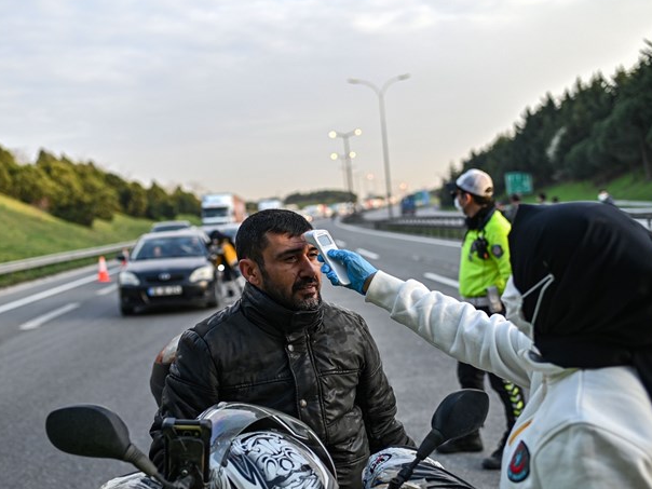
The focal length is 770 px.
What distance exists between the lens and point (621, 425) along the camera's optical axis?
1573mm

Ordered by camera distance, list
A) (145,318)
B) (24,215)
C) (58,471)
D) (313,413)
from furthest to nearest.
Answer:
1. (24,215)
2. (145,318)
3. (58,471)
4. (313,413)

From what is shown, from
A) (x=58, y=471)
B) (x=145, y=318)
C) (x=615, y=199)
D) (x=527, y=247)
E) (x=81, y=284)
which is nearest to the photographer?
(x=527, y=247)

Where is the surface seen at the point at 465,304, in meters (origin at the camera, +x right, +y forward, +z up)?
(0.48, 2.65, -0.21)

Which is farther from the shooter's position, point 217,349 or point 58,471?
point 58,471

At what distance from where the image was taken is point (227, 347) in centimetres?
292

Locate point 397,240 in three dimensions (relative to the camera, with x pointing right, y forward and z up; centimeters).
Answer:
(344, 3694, 20)

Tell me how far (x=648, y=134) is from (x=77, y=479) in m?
60.1

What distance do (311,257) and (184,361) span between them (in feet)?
2.15

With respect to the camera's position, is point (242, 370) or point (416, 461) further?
point (242, 370)

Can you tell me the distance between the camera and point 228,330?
2.99 meters

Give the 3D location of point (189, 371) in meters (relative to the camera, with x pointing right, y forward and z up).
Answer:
(-0.52, 2.88, -0.48)

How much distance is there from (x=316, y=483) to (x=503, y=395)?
11.4 ft

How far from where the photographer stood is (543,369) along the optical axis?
1760mm

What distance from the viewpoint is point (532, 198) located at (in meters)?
77.9

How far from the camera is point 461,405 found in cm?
219

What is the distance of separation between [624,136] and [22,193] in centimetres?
4658

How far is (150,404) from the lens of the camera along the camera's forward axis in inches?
283

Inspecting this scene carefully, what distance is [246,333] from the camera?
2982 mm

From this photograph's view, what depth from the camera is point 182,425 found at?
2.05m

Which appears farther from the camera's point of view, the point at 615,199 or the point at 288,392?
the point at 615,199

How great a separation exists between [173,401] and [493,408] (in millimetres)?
4295

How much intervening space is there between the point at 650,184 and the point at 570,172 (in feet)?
58.1
